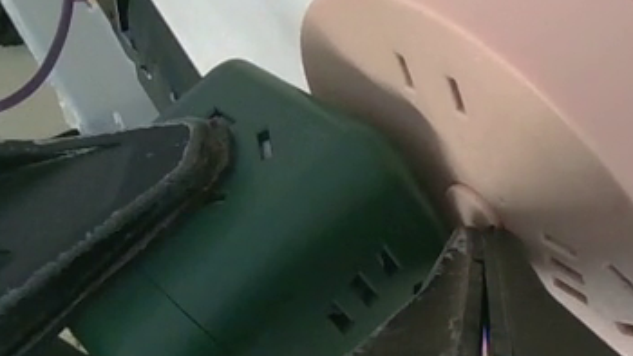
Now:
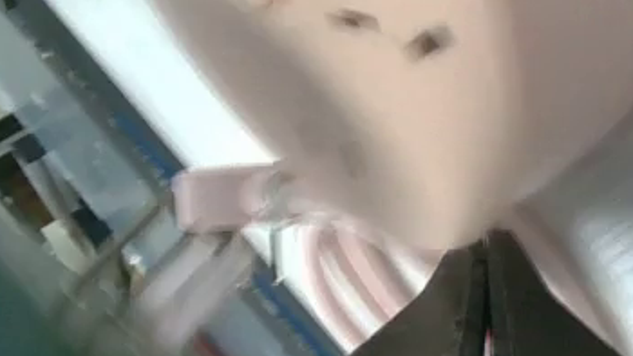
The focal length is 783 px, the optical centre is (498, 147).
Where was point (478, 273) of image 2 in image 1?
on the gripper
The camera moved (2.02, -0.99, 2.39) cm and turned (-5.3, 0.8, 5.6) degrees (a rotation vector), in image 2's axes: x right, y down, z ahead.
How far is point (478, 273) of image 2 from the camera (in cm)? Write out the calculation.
Same point in image 1: it moves with the camera, so can't triangulate
Depth by eye: about 11.4 cm
